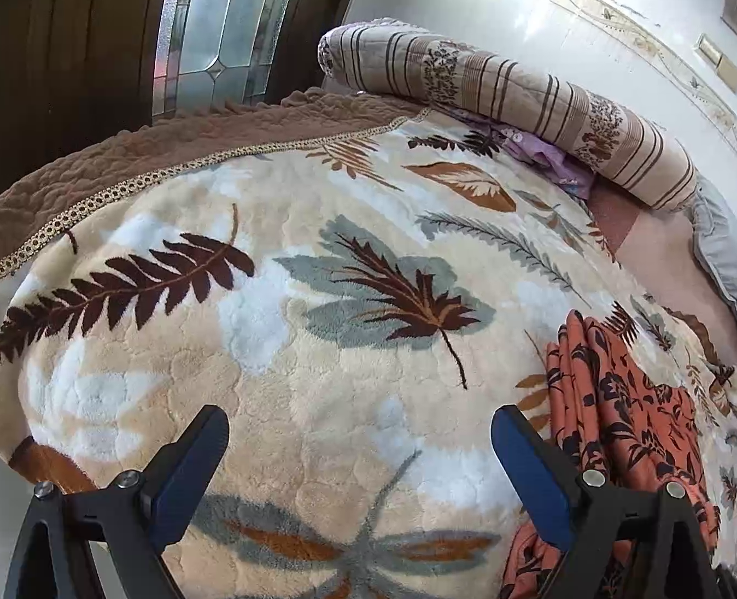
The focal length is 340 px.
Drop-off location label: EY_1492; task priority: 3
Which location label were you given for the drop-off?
The drop-off location label is EY_1492.

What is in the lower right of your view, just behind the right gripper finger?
A folded orange-red patterned cloth

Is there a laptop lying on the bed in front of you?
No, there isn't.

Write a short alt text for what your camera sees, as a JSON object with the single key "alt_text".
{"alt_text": "A robot gripper over a bed with a leaf-patterned blanket, a folded floral cloth and a rolled striped bedding item by the wall."}

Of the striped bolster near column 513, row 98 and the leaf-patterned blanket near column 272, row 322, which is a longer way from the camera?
The striped bolster

